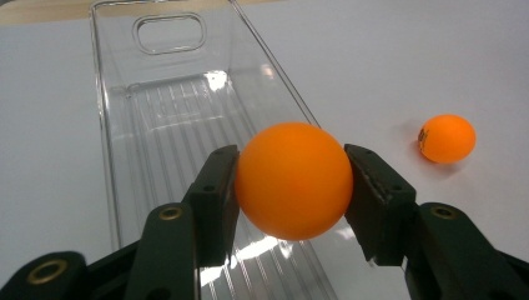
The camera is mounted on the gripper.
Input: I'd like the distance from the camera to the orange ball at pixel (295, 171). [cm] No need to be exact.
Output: 8 cm
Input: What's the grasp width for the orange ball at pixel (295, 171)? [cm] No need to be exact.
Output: 4 cm
